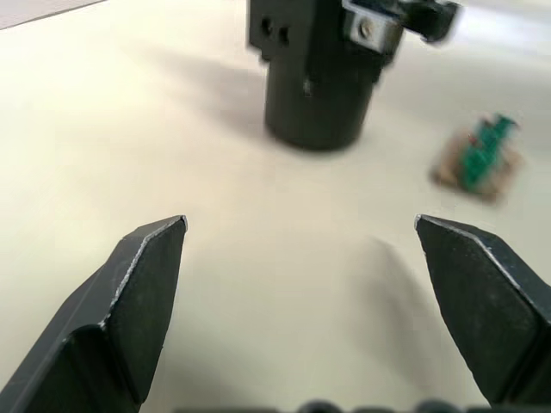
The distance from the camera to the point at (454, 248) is 0.081 m.
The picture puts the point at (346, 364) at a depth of 0.087 m.
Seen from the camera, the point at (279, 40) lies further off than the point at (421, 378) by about 0.042 m.
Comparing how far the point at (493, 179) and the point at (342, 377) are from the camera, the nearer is the point at (342, 377).
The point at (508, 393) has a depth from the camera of 0.064 m.
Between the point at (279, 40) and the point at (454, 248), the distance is 0.094 m.
